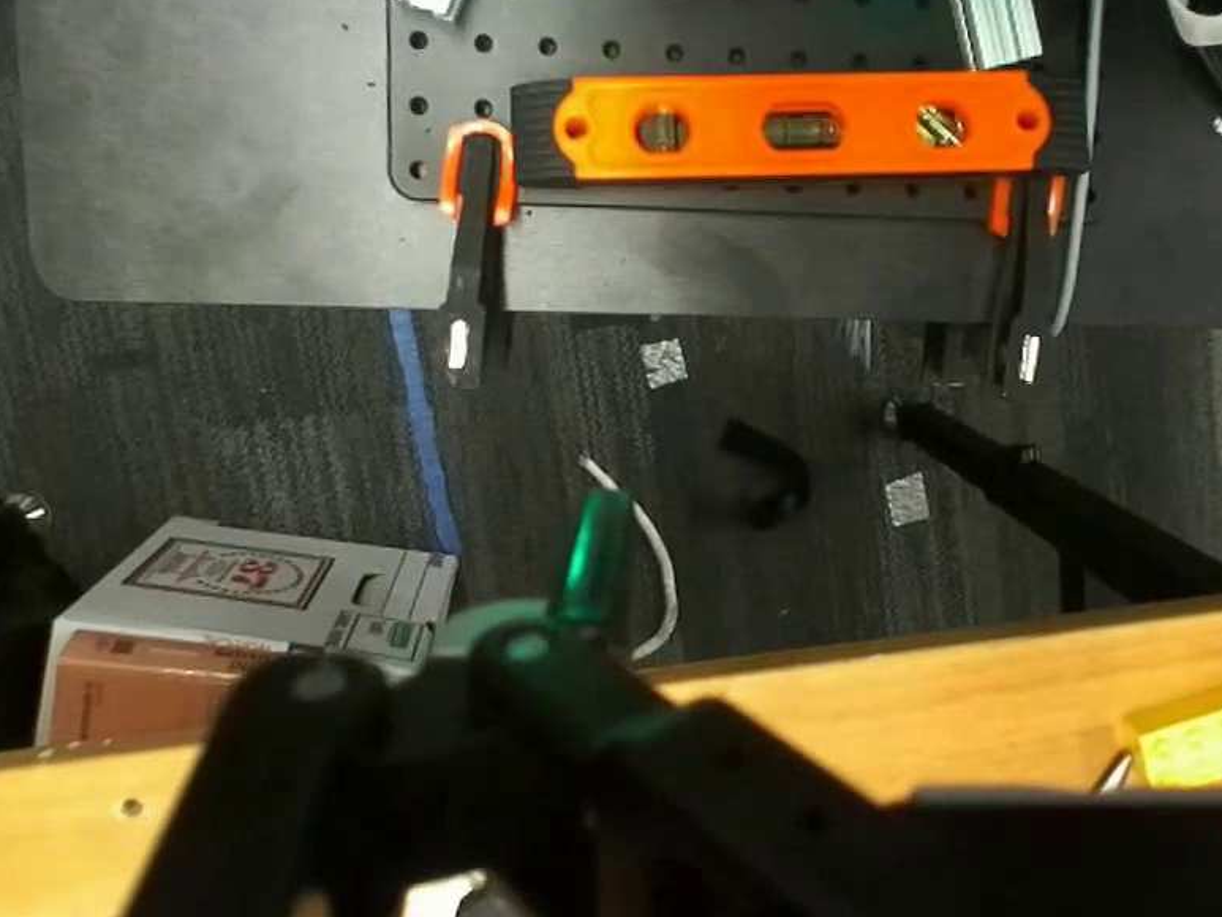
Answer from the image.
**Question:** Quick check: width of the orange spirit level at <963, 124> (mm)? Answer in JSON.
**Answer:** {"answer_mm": 42}

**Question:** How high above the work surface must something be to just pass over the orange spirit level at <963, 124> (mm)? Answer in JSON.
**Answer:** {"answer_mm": 21}

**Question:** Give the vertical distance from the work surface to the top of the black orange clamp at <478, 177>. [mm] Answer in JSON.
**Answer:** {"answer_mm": 39}

